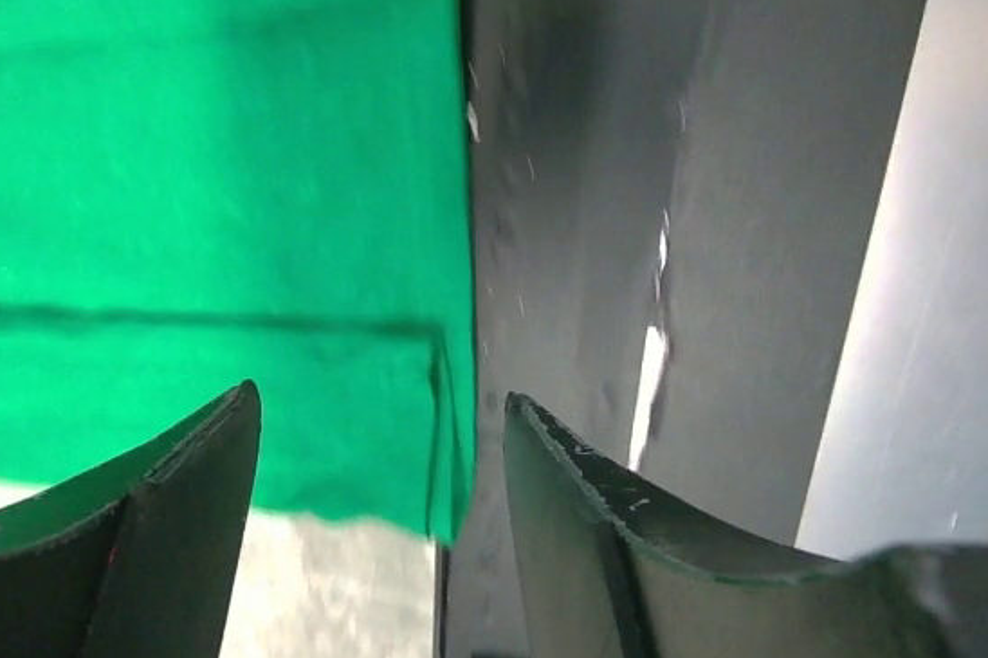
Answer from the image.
[request] left or right for the green cloth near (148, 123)
[reply] left
[request] Robot self-check: advance 5 cm in gripper direction; still short of the green cloth?
[reply] yes
